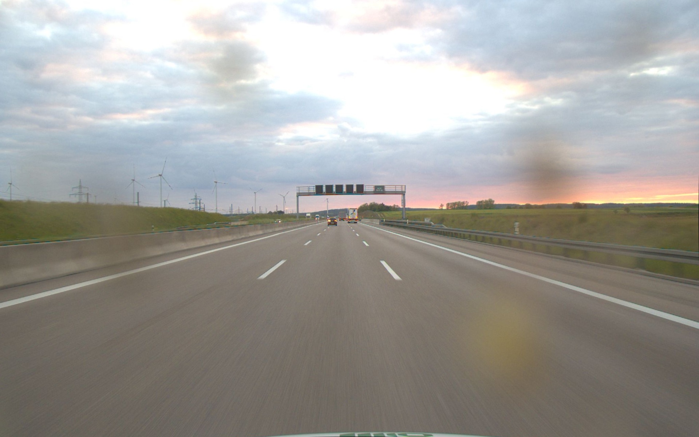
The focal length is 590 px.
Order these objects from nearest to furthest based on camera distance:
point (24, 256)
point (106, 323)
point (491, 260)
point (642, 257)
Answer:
point (106, 323) < point (24, 256) < point (642, 257) < point (491, 260)

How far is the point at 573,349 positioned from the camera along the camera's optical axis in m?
6.94

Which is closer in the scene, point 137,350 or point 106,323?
point 137,350

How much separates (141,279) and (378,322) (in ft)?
25.3

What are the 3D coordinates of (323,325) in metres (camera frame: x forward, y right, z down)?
(8.33, -0.45, 1.48)

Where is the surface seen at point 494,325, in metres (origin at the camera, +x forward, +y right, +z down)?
(8.48, 2.01, 1.51)

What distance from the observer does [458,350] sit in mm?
6817

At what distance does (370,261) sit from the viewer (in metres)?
20.5

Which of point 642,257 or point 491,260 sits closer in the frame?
point 642,257

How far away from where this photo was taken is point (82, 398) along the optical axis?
16.1 feet

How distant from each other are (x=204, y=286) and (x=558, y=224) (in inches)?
960

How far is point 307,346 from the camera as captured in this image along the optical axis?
22.8 ft

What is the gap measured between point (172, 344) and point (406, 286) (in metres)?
6.96

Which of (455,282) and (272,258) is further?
(272,258)

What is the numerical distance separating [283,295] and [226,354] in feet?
16.3

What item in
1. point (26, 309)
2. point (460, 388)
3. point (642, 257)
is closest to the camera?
point (460, 388)

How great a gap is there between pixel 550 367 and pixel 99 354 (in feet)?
15.7

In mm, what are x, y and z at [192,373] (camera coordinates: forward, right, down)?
(5759, -1600, 1476)

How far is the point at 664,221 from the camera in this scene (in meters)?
22.9

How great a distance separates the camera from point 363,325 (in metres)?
8.37

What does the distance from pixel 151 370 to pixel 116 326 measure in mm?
2679

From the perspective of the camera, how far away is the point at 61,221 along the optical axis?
2466 inches

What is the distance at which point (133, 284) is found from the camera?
1307cm
